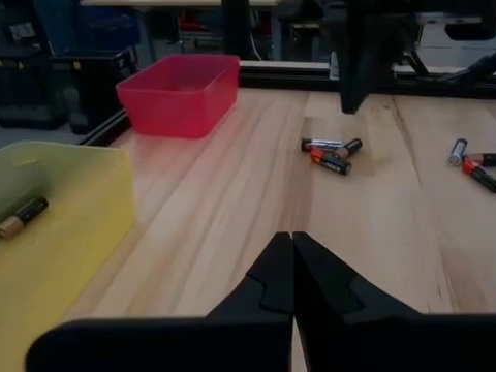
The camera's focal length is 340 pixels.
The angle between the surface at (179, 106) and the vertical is 4°.
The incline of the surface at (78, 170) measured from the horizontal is 86°.
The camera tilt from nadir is 55°.
